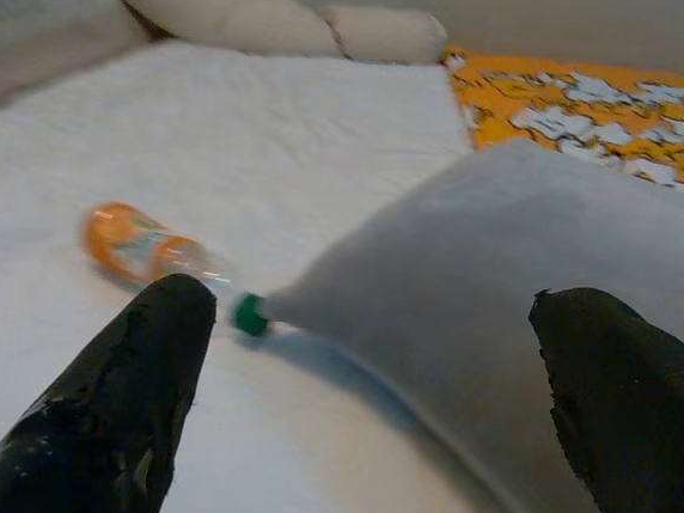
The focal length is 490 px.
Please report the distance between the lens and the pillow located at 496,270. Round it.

I'd say 24 cm.

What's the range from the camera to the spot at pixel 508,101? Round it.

Estimated at 88 cm.

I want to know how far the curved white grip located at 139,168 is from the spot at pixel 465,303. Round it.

This photo doesn't show any curved white grip.

